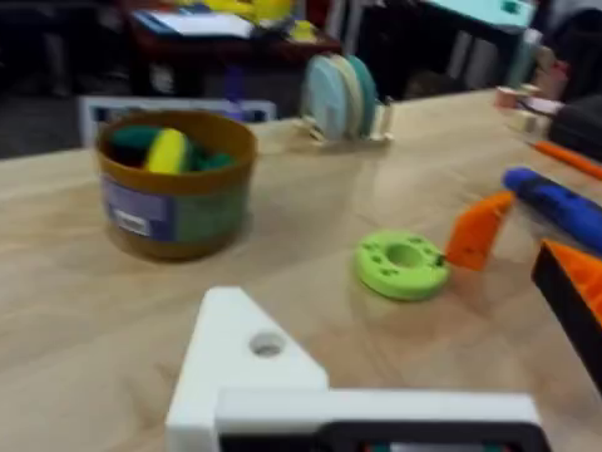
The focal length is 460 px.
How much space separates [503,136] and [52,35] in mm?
3277

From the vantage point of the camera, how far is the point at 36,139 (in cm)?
275.3

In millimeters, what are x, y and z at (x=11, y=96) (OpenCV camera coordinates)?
(-1970, -886, 3248)

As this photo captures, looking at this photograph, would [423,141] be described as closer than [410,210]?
No

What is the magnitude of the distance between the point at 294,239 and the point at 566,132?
0.57 meters

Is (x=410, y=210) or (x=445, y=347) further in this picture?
(x=410, y=210)

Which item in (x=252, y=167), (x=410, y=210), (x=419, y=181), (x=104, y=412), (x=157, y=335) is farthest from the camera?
(x=419, y=181)

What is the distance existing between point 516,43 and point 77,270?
5.904 feet

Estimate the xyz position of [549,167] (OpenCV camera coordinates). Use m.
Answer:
(0.387, -0.091, 0.691)

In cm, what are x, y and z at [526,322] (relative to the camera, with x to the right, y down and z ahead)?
(20.6, 8.8, 40.5)

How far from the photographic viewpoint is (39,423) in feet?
0.97

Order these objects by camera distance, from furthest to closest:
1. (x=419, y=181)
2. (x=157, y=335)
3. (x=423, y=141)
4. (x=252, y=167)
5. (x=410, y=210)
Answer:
(x=423, y=141)
(x=419, y=181)
(x=410, y=210)
(x=252, y=167)
(x=157, y=335)

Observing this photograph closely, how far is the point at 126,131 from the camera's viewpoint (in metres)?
0.45

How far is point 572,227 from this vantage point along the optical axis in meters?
0.52

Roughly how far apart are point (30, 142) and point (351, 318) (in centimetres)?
287.3

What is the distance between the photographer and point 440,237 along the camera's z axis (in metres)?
0.50

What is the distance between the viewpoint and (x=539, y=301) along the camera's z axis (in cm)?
42.9

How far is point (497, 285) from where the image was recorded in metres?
0.44

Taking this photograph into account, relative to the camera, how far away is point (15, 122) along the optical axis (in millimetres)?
2909

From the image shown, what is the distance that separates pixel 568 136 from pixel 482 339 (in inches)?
21.49

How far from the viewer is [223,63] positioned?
5.140 feet

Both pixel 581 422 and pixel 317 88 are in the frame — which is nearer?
pixel 581 422

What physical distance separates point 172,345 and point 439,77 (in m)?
2.32
